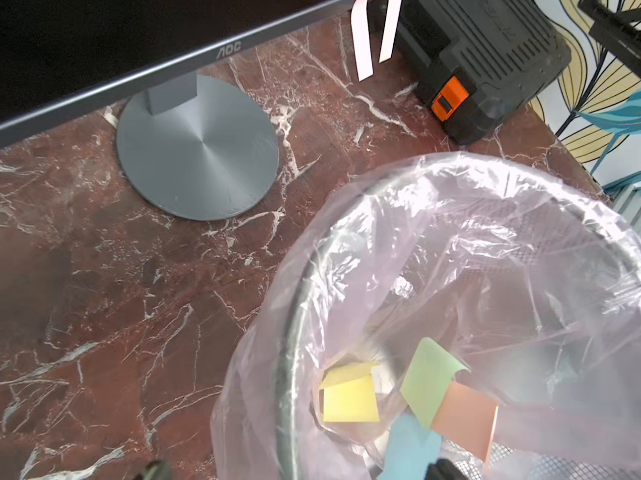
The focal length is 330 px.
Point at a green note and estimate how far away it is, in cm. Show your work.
Location: (433, 367)
Endpoints: (410, 407), (446, 351)
Size in the image = √((446 - 410)² + (407 - 351)²) = 67 px
Actual size ≈ 5.6 cm
Depth = focal length × actual size / size in the image = 330 × 5.6 / 67 = 27.6 cm
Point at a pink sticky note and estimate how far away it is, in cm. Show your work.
Location: (466, 414)
Endpoints: (458, 444), (482, 392)
Size in the image = √((482 - 458)² + (444 - 392)²) = 57 px
Actual size ≈ 4.3 cm
Depth = focal length × actual size / size in the image = 330 × 4.3 / 57 = 24.9 cm
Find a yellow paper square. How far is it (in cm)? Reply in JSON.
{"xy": [350, 404], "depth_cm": 30.6}
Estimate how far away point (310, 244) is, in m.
0.14
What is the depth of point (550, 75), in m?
0.55
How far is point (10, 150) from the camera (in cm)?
37.7
